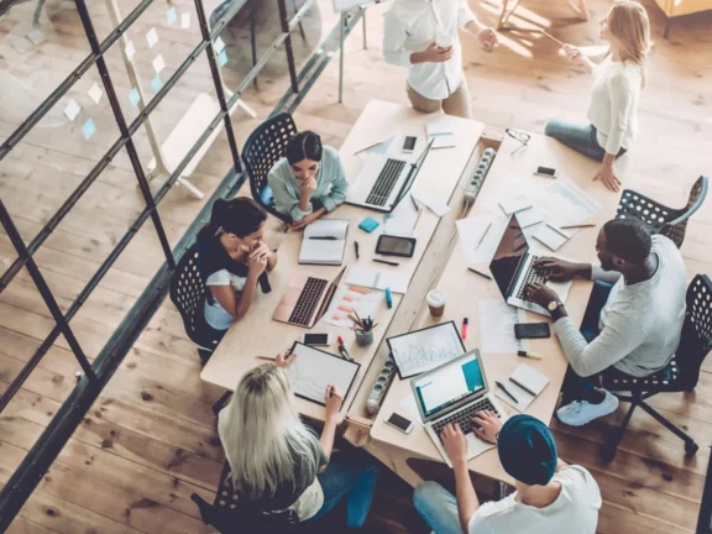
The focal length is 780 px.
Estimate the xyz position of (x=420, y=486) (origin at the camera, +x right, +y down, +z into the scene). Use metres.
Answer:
(0.29, 0.97, 3.43)

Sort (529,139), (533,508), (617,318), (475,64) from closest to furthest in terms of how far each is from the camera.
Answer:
(533,508)
(617,318)
(529,139)
(475,64)

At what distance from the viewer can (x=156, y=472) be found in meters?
4.07

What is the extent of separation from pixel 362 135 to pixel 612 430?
2.15 meters

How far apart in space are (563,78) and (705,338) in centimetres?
314

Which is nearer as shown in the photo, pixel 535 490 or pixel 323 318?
pixel 535 490

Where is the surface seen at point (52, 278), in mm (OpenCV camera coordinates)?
(-1869, 72, 4840)

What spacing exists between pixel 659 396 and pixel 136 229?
3085 mm

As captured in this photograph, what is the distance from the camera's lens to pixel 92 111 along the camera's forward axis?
4.04m

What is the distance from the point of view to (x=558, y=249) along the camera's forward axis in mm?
3912

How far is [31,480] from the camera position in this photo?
4.07 metres

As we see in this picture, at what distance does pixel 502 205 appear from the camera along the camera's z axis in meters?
4.10

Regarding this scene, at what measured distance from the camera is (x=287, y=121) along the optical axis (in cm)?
462

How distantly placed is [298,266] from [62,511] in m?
1.72

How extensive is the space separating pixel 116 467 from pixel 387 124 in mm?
2434

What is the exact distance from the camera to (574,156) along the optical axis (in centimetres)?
435

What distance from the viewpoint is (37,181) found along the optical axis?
15.8 ft

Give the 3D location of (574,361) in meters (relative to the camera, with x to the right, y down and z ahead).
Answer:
(0.98, 0.42, 3.44)

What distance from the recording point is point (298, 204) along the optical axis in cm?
413

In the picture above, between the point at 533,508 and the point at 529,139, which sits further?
the point at 529,139

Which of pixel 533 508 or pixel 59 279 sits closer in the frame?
pixel 533 508

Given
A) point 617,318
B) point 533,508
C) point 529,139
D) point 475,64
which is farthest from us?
point 475,64

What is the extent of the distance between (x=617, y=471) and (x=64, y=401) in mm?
3014
